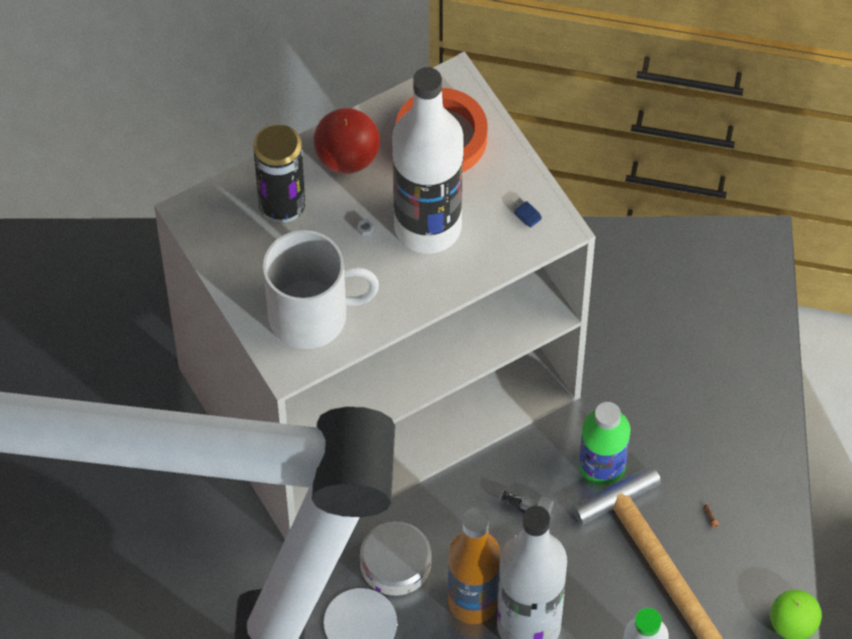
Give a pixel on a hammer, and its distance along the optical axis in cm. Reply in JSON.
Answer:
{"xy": [647, 542], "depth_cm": 374.2}

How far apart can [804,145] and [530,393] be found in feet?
2.893

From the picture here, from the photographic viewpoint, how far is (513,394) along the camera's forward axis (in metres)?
3.856

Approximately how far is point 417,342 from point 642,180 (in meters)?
1.072

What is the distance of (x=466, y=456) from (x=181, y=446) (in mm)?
773

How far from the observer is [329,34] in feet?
17.149

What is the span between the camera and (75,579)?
3.748m

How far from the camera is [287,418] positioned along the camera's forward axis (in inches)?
142.61

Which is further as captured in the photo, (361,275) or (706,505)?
(706,505)

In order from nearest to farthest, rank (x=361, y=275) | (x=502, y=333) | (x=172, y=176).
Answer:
(x=361, y=275) < (x=502, y=333) < (x=172, y=176)

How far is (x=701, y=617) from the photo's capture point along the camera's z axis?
3.696 m

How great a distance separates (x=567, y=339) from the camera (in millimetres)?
3765

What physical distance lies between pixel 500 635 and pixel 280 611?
41.5 cm

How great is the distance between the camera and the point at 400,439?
150.65 inches

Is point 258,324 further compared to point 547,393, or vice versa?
point 547,393

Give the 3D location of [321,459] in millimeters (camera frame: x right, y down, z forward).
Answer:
(-103, 138, 3080)

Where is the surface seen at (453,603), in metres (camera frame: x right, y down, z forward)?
(0.032, 0.336, 3.696)

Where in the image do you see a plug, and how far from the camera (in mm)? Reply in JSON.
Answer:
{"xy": [526, 212], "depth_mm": 3517}

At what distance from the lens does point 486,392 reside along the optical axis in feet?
12.655
